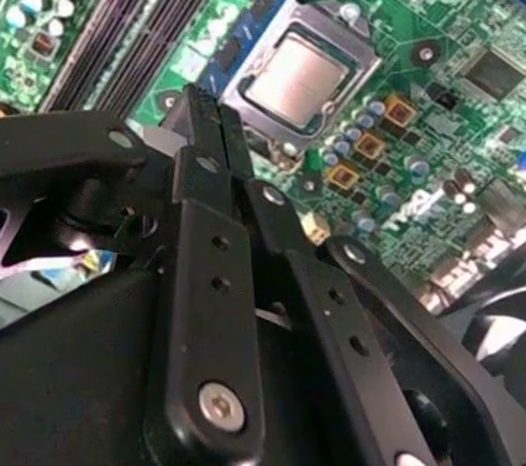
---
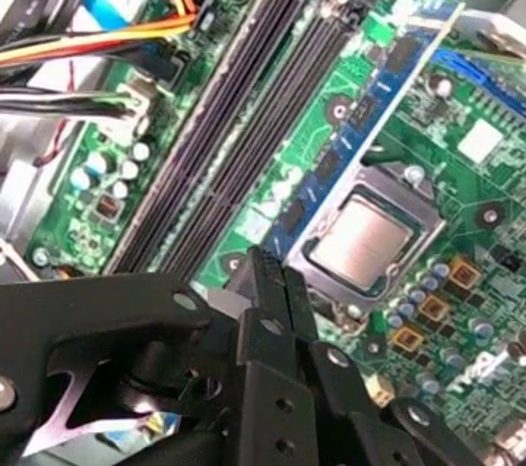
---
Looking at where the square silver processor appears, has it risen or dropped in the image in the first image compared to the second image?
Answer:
risen
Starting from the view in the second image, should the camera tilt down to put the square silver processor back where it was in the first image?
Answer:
yes
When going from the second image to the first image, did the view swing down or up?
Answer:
down
